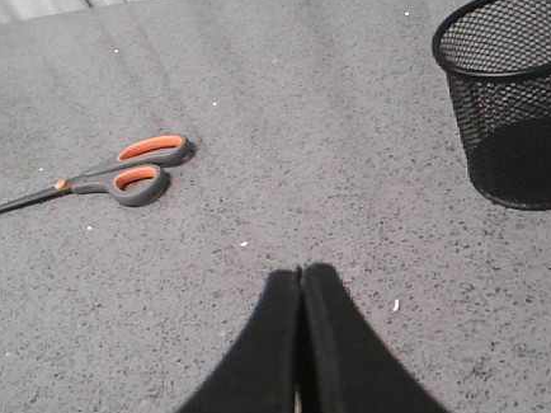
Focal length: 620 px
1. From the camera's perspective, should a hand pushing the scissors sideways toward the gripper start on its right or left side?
left
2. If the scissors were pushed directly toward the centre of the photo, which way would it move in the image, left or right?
right
